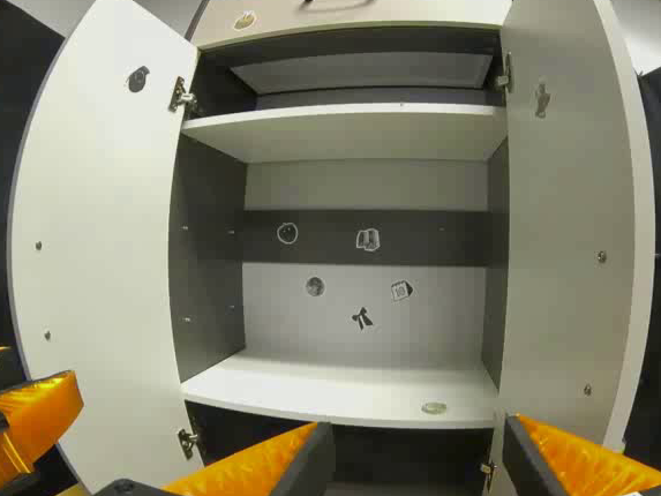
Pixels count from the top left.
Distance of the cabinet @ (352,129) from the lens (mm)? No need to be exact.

519

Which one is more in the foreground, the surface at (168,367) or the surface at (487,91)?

surface at (168,367)

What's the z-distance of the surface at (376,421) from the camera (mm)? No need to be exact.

435

